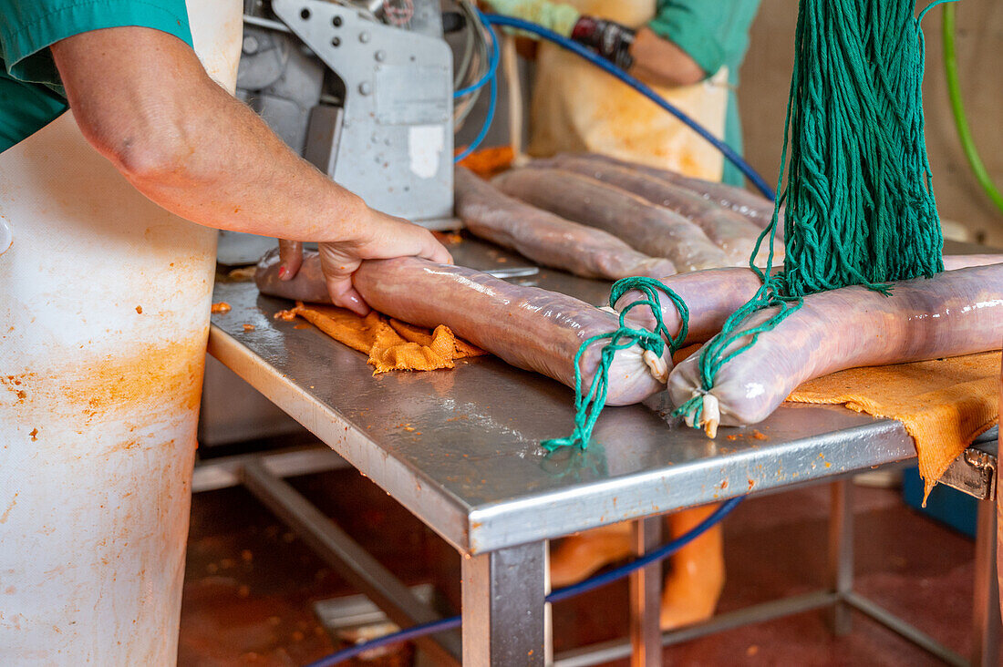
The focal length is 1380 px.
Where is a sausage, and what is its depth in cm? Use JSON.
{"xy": [490, 317], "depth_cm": 129.8}
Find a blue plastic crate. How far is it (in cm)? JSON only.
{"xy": [941, 503], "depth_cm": 255.9}
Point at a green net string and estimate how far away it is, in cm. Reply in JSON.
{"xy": [615, 345], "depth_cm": 116.3}
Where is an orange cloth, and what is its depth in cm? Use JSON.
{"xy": [389, 338], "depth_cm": 138.2}
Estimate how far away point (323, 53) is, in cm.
168.1
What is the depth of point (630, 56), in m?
2.301
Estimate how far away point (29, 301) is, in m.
1.328
